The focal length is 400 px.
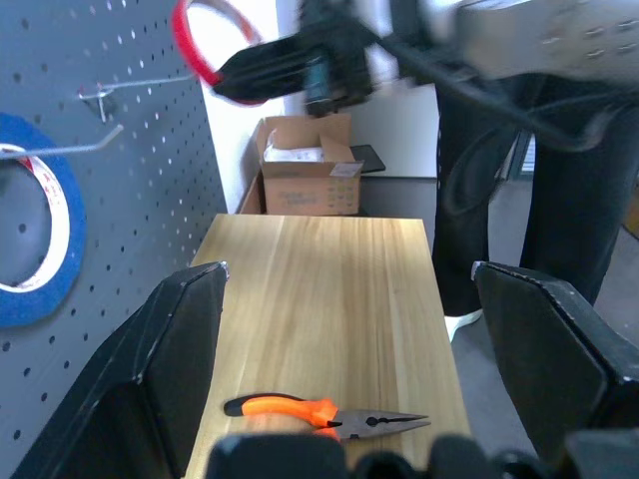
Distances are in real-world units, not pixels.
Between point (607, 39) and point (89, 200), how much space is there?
32.8cm

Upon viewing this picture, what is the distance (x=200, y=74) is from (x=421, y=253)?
1.075 feet

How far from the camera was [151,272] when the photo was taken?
378 millimetres

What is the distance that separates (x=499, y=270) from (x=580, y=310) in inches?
1.00

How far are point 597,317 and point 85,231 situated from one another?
0.29 m

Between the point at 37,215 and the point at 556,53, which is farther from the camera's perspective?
the point at 37,215

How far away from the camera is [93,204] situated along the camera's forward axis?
28.9 centimetres

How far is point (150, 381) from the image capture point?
63 mm

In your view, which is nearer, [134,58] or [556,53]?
[556,53]

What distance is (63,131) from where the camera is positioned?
0.840ft

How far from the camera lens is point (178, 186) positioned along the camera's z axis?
1.432 feet

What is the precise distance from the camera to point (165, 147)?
40.6 centimetres

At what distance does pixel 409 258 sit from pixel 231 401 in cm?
25.6

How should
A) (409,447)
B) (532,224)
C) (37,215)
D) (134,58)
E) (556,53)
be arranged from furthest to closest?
1. (532,224)
2. (134,58)
3. (409,447)
4. (37,215)
5. (556,53)

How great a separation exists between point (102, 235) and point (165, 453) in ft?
0.91

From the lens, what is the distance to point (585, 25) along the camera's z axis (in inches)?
7.42

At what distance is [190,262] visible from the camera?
0.47 m

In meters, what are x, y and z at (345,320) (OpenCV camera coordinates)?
(0.027, 0.079, 0.393)

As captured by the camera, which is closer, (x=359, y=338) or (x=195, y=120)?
(x=359, y=338)

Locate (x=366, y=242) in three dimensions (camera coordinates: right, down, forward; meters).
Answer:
(0.059, 0.002, 0.492)

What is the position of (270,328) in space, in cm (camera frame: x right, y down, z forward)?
(-4.8, 8.6, 38.6)

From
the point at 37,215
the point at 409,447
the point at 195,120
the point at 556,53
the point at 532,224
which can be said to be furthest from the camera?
the point at 532,224

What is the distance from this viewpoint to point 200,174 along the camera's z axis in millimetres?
505
